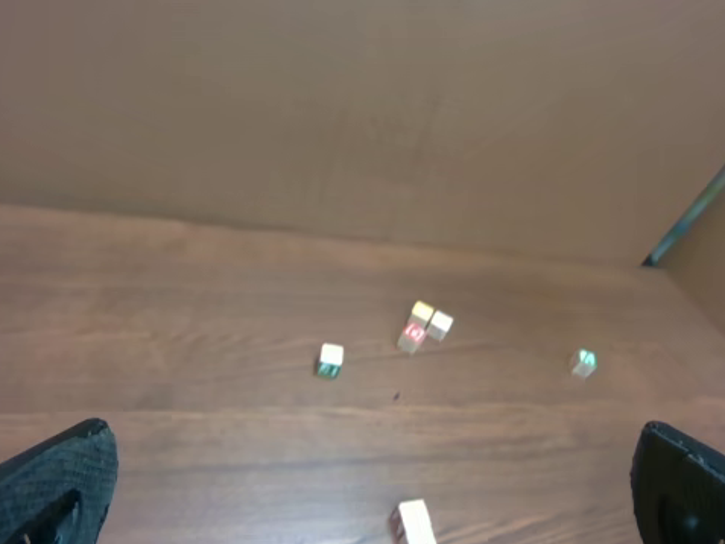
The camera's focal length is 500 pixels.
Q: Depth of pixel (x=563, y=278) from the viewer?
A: It's 104.1 centimeters away.
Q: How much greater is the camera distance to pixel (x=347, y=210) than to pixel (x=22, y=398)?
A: Around 36.6 centimeters, I think.
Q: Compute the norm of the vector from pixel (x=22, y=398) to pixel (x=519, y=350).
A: ~70.7 centimeters
